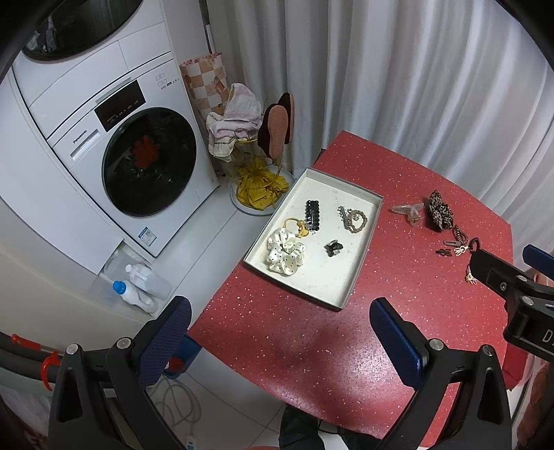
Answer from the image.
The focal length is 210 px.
- Must the washing machine at (135, 150) go left or right to be in the horizontal centre of the picture?
- Right
- Find the washing machine at (135, 150) in the image. Is the shallow tray at (324, 278) to the right or left of it?
- Right
- Compared to the washing machine at (135, 150), is the shallow tray at (324, 278) down or up on screen?
- Down
- Is the shallow tray at (324, 278) narrow enough for a parallel gripper with a 100 millimeters stroke? Yes or no?
- No
